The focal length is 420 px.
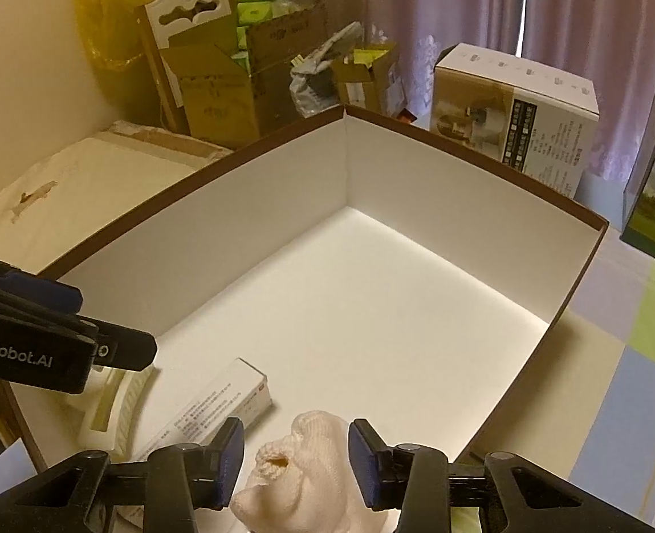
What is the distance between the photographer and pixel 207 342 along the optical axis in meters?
0.325

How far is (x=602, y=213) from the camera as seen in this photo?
0.442 meters

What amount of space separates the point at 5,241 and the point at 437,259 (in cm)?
113.7

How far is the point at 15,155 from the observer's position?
3.780ft

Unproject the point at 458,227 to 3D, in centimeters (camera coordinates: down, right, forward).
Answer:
(-3.5, 11.1, 35.2)

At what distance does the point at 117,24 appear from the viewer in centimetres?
106.0

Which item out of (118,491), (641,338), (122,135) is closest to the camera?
(118,491)

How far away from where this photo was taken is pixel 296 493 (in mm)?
177

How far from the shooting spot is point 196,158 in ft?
3.668

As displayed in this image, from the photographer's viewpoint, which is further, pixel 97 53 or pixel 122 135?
pixel 122 135

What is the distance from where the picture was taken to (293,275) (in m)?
0.375

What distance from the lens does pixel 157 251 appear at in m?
0.291

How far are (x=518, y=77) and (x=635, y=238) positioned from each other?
21.8 centimetres

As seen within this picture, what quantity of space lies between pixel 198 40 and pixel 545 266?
113.5 centimetres

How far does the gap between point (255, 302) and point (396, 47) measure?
937 millimetres

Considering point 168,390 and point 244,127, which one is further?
point 244,127

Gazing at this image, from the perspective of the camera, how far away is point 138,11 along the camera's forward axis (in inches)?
40.11

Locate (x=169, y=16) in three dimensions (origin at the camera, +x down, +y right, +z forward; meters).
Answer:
(-0.781, -0.455, 1.083)

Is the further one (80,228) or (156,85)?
(156,85)

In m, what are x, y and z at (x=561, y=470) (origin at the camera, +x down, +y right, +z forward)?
(0.133, 0.166, 0.239)

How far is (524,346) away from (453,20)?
133.4 cm

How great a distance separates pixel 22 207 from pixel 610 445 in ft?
4.711

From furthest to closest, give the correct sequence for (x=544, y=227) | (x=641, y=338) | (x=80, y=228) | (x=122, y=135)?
(x=122, y=135), (x=80, y=228), (x=641, y=338), (x=544, y=227)
